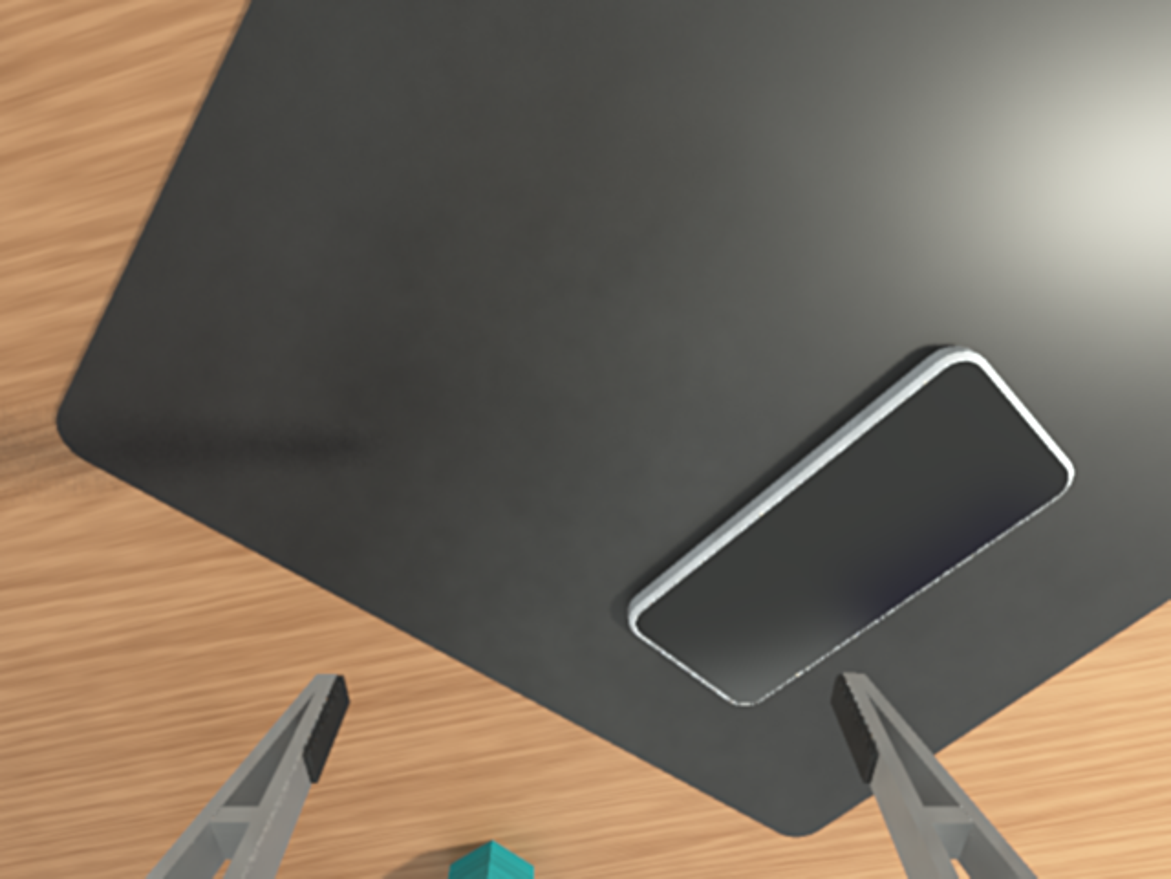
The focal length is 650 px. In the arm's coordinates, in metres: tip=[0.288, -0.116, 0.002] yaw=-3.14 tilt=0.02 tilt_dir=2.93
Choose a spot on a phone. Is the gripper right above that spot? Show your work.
Phone: pixel (855, 530)
Where the gripper would land: (583, 438)
Error right in the image ≈ 0.091 m
Error up in the image ≈ -0.031 m
Image right, in the arm's axes = (cos(yaw), sin(yaw)) = (cos(-3.14), sin(-3.14)) = (-1.000, -0.002)
Image up, in the arm's axes = (-sin(yaw), cos(yaw)) = (0.002, -1.000)
Move = error right × image right + error up × image up = 0.091 × (-1.000, -0.002) + (-0.031) × (0.002, -1.000) = (-0.091, 0.031) m
New position = tip + move = (0.288, -0.116) + (-0.091, 0.031) = (0.197, -0.085) m
Distance to move = √((-0.091)² + 0.031²) = 0.096 m
Lined up (within 0.02 m)? 0.096 ≥ 0.02, so no
